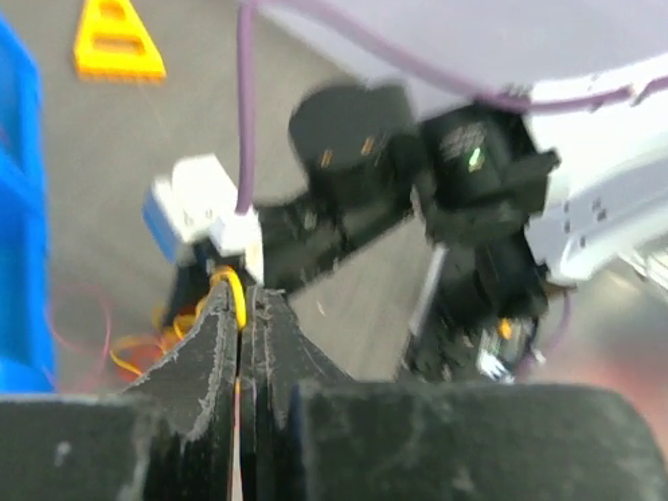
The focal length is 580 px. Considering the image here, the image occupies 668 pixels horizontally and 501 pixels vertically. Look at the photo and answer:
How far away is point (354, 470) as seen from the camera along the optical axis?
32 millimetres

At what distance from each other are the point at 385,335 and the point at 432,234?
267 mm

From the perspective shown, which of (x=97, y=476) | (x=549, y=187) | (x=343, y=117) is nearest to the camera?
(x=97, y=476)

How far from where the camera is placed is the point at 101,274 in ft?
1.633

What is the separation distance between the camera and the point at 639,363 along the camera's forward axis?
2.565ft

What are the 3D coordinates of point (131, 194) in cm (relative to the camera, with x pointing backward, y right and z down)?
(-54.9, -20.0, -5.5)

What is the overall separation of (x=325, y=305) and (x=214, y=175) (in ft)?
1.002

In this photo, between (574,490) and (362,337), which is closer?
(574,490)

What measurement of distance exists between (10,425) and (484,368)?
0.658 metres

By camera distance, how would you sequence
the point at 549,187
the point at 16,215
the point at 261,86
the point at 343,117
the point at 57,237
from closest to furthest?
1. the point at 343,117
2. the point at 549,187
3. the point at 16,215
4. the point at 57,237
5. the point at 261,86

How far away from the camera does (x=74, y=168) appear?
532mm

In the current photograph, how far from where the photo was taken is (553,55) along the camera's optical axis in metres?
0.750

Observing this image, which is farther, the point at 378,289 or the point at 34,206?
the point at 378,289

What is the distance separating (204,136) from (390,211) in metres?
0.329

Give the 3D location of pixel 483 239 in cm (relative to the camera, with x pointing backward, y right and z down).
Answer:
(-37.3, 9.0, -0.7)

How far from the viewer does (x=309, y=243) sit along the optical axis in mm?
364

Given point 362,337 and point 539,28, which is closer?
point 362,337

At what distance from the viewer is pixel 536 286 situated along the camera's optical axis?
546 millimetres

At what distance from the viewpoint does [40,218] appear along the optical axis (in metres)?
0.437

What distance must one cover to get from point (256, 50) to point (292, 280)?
46.3cm

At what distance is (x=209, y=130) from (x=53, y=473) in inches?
24.90

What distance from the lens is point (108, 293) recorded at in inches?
19.41

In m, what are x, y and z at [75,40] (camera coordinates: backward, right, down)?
(-0.602, -0.286, -0.232)
